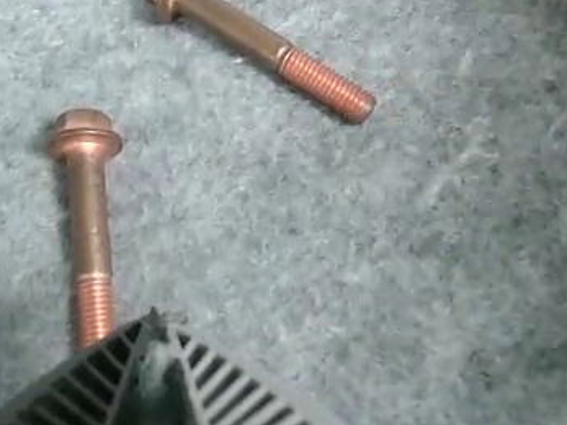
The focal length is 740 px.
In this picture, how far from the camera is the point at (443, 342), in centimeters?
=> 19 cm.
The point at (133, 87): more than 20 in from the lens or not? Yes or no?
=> No.
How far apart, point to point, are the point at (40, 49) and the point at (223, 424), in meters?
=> 0.16 m.
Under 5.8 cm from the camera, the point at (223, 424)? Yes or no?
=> No.
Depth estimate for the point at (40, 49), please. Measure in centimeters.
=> 22 cm.
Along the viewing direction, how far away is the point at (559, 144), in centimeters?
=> 21 cm.
